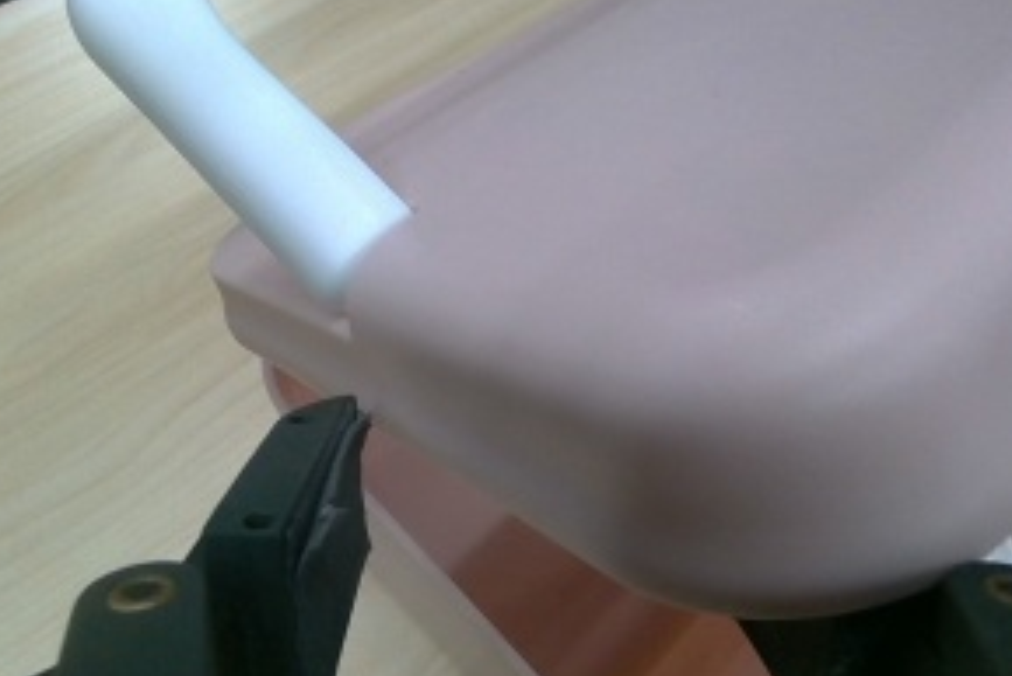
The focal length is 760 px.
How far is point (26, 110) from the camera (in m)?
0.350
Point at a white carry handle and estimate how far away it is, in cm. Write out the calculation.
Position in the image: (309, 197)
Edges: (186, 160), (273, 79)
Size in the image = sqrt((273 - 186)^2 + (160 - 79)^2) = 119 px
True size ≈ 1.9 cm
Distance from the camera = focal length * true size / size in the image = 760 * 1.9 / 119 = 12.1 cm
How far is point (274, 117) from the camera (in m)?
0.117
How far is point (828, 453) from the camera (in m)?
0.065
